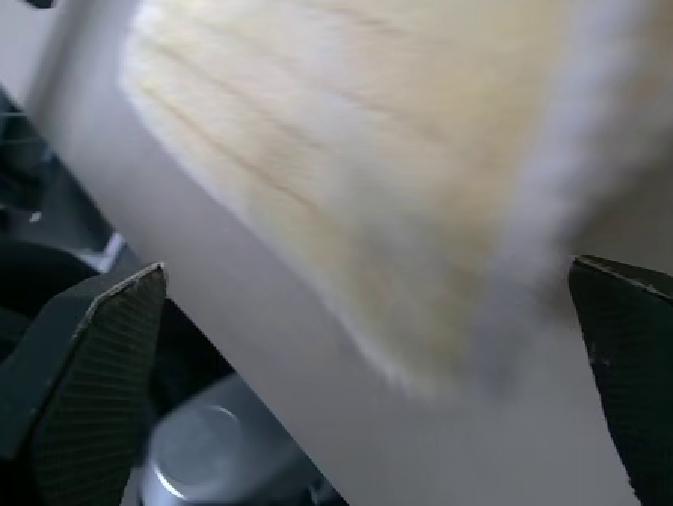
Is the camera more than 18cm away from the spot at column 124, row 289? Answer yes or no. no
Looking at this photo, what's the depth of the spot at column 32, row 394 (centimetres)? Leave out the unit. 6
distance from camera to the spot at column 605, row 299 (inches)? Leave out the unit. 4
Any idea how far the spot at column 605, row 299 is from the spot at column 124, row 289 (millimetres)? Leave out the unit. 70
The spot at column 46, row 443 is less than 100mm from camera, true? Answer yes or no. yes
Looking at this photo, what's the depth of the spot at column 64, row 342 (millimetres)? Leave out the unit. 66
